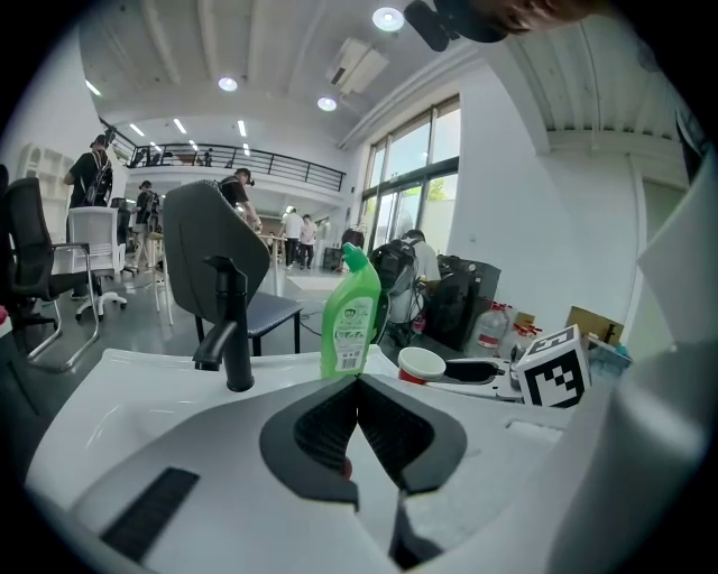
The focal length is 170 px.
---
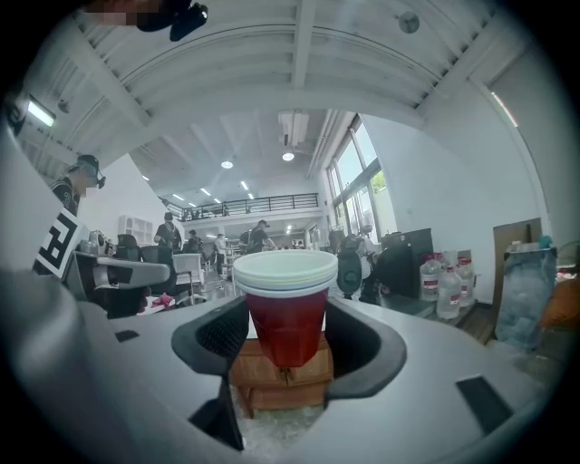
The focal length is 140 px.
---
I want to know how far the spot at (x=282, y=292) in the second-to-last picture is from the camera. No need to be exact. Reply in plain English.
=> Depth: 229 cm.
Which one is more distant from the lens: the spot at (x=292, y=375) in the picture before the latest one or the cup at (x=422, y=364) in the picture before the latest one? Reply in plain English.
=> The spot at (x=292, y=375) in the picture before the latest one lies farther out.
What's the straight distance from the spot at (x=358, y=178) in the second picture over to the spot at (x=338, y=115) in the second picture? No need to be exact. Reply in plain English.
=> 215 cm
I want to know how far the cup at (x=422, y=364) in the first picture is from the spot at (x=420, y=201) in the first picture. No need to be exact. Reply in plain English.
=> About 355 cm apart.
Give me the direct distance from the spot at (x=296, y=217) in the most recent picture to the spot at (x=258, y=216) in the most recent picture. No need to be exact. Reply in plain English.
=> Straight line: 186 cm.
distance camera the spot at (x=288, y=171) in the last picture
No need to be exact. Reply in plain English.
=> Depth: 717 cm.
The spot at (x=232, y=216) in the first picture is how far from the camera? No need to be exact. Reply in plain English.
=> The camera is 31 cm from the spot at (x=232, y=216) in the first picture.
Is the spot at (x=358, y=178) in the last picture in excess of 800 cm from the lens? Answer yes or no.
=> no
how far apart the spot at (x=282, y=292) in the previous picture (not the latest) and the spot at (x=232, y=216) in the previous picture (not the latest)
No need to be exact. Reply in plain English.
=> Around 215 cm, point to point.
